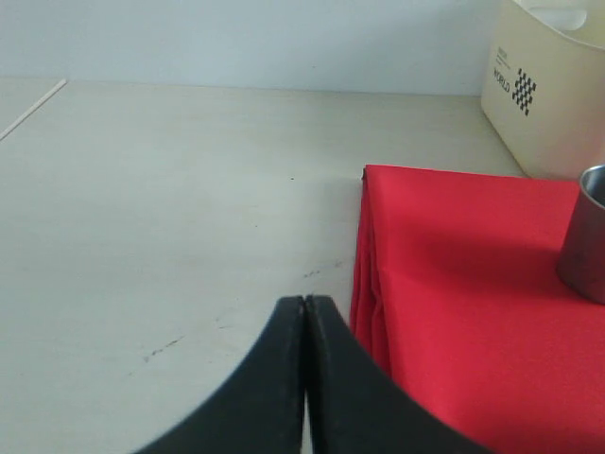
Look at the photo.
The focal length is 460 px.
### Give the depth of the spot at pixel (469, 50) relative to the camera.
Around 61.6 centimeters

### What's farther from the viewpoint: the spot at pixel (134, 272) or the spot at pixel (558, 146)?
The spot at pixel (558, 146)

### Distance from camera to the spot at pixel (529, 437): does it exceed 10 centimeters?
Yep

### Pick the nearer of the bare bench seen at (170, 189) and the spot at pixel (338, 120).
The bare bench seen at (170, 189)

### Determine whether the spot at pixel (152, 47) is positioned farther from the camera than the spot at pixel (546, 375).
Yep

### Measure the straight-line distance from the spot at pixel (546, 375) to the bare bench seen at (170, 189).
Around 34.2 centimeters

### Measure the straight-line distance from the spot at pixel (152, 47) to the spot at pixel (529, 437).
Around 59.0 centimeters

